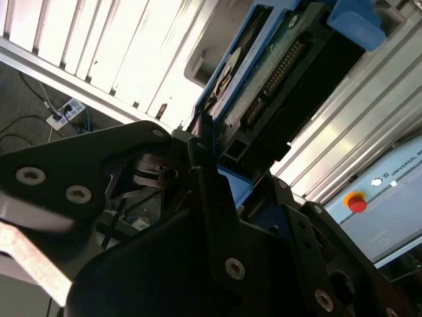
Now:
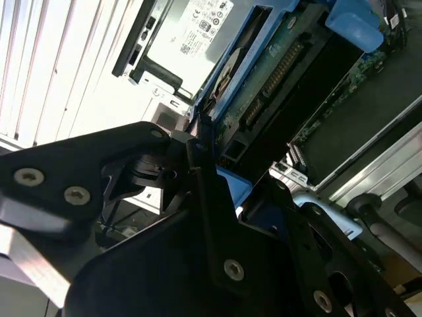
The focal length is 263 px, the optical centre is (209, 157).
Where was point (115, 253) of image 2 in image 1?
on the gripper
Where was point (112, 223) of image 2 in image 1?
[124, 209]
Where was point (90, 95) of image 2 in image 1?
out of view
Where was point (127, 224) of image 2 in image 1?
[138, 214]
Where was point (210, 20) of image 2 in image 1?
out of view
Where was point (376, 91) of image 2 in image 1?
out of view
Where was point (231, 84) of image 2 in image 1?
moved
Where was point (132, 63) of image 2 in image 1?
out of view
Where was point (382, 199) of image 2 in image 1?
out of view
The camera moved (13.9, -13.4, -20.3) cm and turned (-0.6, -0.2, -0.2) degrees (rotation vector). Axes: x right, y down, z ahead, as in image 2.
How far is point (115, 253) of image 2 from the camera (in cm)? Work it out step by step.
Match in image 1: it moves with the camera, so can't triangulate
Estimated depth: about 6.2 cm
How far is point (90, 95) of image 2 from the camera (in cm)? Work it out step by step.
Match in image 1: out of view, so can't triangulate
Estimated depth: about 51.4 cm
